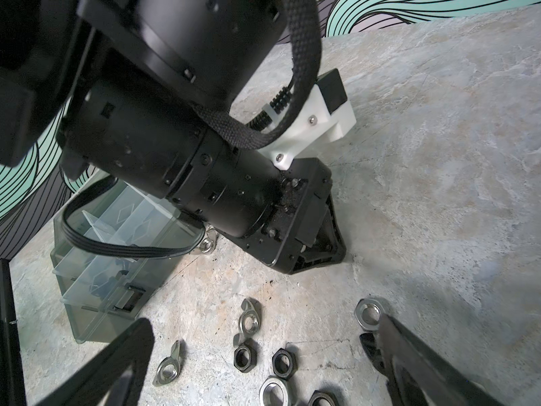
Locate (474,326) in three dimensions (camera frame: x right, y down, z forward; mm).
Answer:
(139, 79, 161)

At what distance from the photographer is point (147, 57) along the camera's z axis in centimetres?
8.2

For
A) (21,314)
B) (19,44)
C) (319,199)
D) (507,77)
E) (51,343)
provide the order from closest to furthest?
(19,44) < (319,199) < (507,77) < (51,343) < (21,314)

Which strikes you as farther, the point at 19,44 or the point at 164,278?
the point at 164,278

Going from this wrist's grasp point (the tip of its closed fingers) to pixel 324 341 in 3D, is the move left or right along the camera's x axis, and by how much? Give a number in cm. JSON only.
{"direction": "right", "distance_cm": 4.8}

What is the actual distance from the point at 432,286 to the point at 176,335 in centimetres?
24.6

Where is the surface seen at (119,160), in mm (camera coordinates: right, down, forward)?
(-71, -19, 105)

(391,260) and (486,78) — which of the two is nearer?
(391,260)

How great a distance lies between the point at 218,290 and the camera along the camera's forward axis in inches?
9.93

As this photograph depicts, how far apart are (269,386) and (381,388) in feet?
0.26

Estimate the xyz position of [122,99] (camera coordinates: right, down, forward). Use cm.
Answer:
(-6.4, -4.2, 9.6)

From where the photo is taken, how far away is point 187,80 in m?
0.09

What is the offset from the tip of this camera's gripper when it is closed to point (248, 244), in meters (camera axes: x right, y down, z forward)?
(-0.010, -0.024, 0.051)

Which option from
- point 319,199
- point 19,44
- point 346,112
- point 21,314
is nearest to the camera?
point 19,44

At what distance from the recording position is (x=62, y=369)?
0.914 ft

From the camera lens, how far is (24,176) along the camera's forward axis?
0.51 m

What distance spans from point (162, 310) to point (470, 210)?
0.33 metres

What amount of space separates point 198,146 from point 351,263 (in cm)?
16.8

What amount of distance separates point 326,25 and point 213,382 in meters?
0.59

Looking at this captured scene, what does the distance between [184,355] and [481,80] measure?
1.404 ft

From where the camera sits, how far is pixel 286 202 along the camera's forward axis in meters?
0.14

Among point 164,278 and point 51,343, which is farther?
point 51,343

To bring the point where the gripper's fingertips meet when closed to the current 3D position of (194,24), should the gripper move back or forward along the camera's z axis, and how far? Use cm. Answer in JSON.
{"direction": "back", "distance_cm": 1.7}

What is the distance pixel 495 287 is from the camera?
0.551 ft

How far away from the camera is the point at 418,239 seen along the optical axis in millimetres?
203

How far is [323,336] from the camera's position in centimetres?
19.2

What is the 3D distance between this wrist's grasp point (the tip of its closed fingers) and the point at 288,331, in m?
0.12
